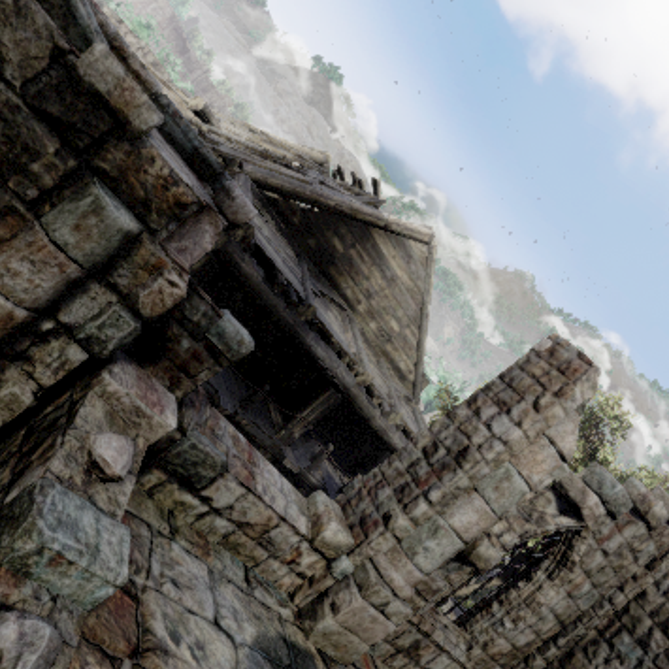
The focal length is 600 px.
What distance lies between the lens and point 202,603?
20.9 ft

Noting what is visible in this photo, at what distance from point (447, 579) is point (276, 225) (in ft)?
29.1

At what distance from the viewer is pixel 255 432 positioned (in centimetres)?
1379

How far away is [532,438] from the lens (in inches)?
319

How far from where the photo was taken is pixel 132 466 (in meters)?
5.31

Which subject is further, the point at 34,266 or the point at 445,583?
the point at 445,583

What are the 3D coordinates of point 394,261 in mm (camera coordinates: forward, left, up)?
(16259, -1703, 1887)

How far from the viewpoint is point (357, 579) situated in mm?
8003

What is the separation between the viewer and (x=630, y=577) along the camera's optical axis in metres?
10.7

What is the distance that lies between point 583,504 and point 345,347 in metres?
6.70

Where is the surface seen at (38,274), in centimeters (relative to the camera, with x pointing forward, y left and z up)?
(471, 205, 39)

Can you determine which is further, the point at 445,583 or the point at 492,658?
the point at 492,658

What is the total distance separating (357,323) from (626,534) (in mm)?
8748

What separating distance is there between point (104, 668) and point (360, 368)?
1024cm

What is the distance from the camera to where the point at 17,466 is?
4932 millimetres

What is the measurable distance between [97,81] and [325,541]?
5918mm

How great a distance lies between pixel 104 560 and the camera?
13.8 ft

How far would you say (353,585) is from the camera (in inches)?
314

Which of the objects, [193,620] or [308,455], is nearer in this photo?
[193,620]

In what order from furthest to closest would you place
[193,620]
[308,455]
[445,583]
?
[308,455] → [445,583] → [193,620]

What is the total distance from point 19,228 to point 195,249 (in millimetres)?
1237

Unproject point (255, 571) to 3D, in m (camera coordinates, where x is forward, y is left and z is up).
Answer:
(8.04, 1.02, -3.21)

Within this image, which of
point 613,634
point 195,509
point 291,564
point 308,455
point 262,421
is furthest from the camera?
point 308,455
